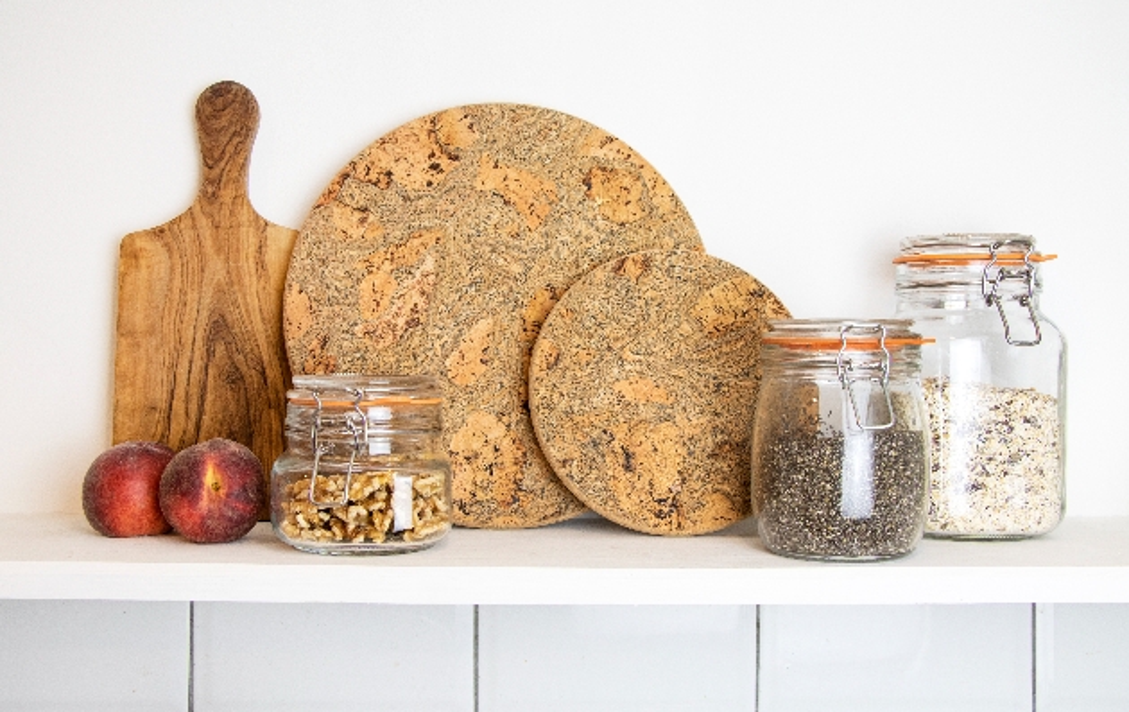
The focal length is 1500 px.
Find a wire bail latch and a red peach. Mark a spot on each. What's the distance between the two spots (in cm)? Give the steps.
Wire bail latch: pixel (864, 372), depth ≈ 94.6 cm
Red peach: pixel (214, 492), depth ≈ 96.7 cm
Gap in the image plane ≈ 42.3 cm
Depth gap = 96.7 - 94.6 = 2.1 cm
Straight-line distance = sqrt(gap in the image plane^2 + depth gap^2) = sqrt(42.3^2 + 2.1^2) = 42.4 cm
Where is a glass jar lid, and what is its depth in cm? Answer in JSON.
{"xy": [843, 334], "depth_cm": 93.5}
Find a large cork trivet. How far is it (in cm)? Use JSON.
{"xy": [470, 273], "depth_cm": 106.2}
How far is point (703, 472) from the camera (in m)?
1.015
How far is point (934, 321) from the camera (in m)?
1.027
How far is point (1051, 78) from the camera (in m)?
1.110
